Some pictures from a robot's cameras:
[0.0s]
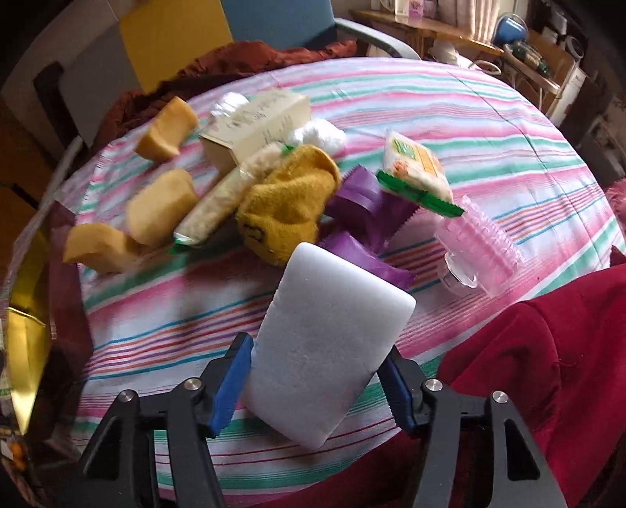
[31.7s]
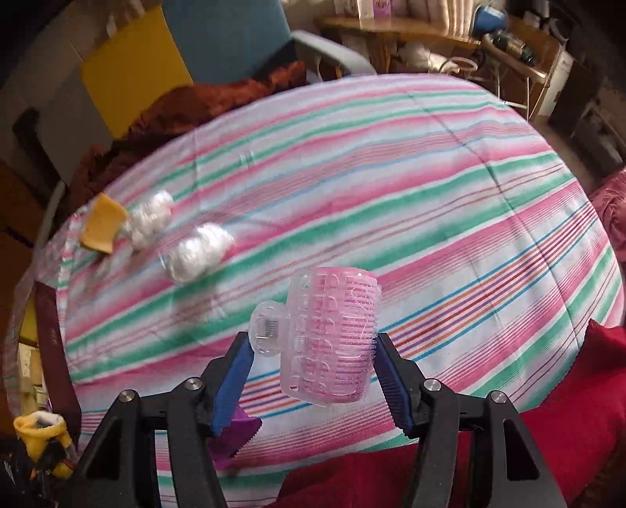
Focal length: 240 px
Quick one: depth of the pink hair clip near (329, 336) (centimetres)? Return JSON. {"result_cm": 11.0}
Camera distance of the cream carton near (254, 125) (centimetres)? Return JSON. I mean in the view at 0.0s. {"result_cm": 16.5}
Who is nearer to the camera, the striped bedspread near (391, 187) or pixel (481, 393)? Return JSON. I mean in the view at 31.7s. {"result": "pixel (481, 393)"}
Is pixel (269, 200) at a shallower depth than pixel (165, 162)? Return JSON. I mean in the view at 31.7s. {"result": true}
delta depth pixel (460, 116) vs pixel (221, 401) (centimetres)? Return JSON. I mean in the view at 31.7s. {"result_cm": 17.7}
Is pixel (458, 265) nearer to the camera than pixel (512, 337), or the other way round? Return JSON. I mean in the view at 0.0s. {"result": "pixel (512, 337)"}
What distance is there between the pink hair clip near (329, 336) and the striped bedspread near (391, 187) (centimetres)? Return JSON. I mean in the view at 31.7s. {"result_cm": 16.9}
